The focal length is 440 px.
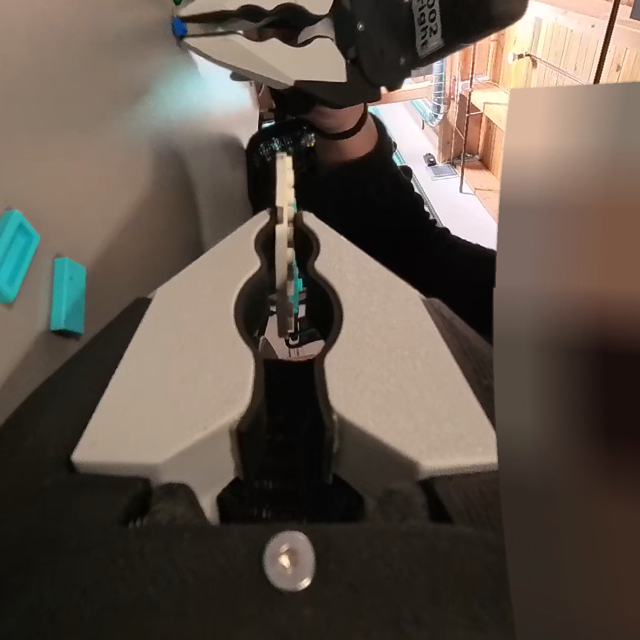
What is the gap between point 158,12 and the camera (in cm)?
18.2

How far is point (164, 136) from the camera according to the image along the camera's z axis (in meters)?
0.174

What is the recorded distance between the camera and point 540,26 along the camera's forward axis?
457.7 centimetres

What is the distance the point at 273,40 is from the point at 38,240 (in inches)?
7.78

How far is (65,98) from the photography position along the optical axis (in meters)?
0.102

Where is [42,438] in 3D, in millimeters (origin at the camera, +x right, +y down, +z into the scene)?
(-42, 17, 68)

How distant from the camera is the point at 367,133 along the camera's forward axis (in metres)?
0.371

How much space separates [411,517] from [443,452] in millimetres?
12

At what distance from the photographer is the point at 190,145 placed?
0.704 ft

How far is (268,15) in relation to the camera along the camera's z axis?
22.1cm

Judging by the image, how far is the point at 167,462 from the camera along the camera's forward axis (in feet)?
0.217

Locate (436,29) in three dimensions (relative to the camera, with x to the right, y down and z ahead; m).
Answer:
(0.073, -0.183, 0.259)

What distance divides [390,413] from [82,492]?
0.152ft

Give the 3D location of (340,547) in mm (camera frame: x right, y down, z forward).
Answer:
(2, 26, 56)

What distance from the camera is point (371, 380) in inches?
3.15
